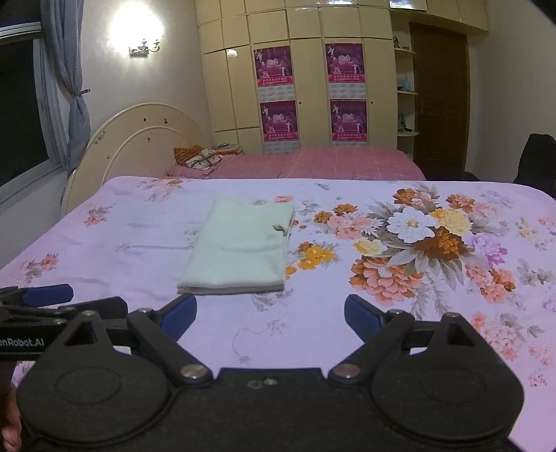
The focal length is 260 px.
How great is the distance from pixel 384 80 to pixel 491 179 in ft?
5.733

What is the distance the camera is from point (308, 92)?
235.6cm

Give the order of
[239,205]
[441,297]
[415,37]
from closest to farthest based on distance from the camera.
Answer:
1. [441,297]
2. [239,205]
3. [415,37]

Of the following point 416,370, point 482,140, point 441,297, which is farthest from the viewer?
point 482,140

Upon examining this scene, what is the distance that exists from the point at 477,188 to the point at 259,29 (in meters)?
2.553

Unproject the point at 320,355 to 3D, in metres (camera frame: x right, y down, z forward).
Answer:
(0.058, 0.143, 0.293)

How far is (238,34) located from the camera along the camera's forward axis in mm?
2101

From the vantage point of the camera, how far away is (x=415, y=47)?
2.108 meters

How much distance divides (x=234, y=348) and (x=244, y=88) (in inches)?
108.50

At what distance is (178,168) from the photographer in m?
1.967

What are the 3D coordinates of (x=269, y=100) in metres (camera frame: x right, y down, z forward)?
(-0.036, -1.451, 2.475)

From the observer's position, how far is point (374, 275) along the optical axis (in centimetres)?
40.4

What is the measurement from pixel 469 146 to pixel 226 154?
3.121 meters

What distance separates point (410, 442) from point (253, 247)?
44.2 cm

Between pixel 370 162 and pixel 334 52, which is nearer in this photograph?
pixel 370 162

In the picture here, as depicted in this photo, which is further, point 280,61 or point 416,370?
point 280,61

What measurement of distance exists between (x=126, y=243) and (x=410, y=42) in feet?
11.047

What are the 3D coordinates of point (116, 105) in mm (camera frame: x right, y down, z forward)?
(-1067, -905, 1379)

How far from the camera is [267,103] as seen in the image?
2.498 metres

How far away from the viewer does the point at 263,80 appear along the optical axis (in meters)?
2.363

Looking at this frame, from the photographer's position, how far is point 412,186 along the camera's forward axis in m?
0.683

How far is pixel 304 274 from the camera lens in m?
0.428

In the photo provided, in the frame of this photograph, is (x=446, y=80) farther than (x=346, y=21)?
Yes
